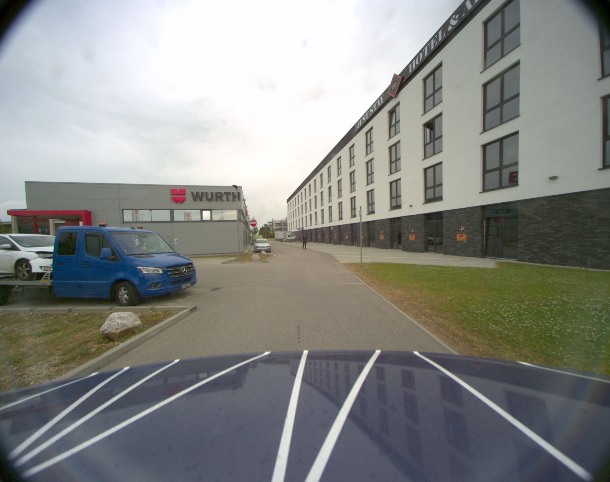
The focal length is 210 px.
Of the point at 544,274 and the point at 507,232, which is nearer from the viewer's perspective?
the point at 544,274

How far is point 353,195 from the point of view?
2657 cm

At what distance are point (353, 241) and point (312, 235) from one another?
20.4 meters

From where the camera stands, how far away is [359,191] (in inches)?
987

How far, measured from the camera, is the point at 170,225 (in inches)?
769

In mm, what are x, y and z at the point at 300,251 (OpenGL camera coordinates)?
(-583, -888, -22936)

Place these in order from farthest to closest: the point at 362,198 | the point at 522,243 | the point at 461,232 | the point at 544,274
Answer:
the point at 362,198
the point at 461,232
the point at 522,243
the point at 544,274

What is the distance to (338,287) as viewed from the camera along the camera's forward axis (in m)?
7.45

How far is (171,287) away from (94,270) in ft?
6.23

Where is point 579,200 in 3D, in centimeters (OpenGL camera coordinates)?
(1038, 164, -814)

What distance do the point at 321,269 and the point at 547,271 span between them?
9100 millimetres

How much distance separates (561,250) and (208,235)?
74.9ft

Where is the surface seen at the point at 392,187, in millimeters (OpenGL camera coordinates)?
(7912, 5055, -19532)

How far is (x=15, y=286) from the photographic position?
244 inches

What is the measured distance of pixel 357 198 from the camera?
83.5ft

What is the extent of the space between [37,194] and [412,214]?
30013 millimetres

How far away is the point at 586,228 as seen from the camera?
26.3 ft

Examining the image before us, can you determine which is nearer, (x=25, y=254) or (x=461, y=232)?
(x=25, y=254)

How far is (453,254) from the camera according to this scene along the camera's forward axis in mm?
13351

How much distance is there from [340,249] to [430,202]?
10501mm

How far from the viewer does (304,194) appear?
51.8m

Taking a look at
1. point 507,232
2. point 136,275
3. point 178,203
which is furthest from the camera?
point 178,203
